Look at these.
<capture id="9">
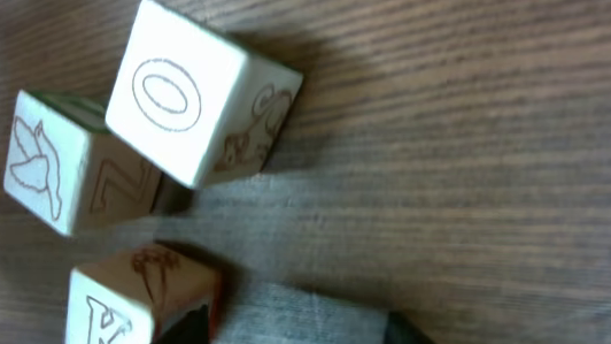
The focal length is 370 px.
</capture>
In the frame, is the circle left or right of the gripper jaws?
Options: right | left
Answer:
left
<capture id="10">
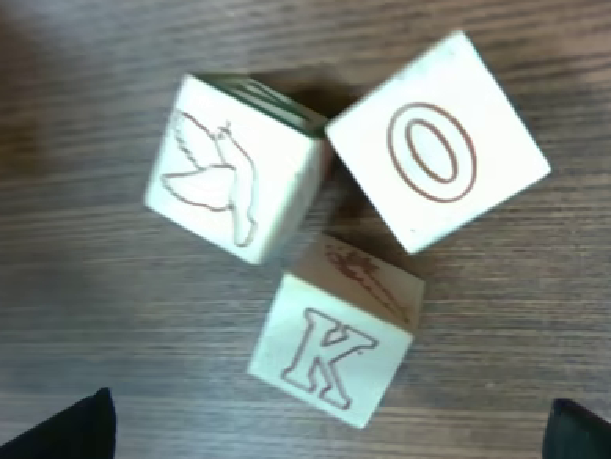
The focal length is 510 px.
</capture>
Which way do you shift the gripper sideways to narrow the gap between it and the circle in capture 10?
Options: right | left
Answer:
right
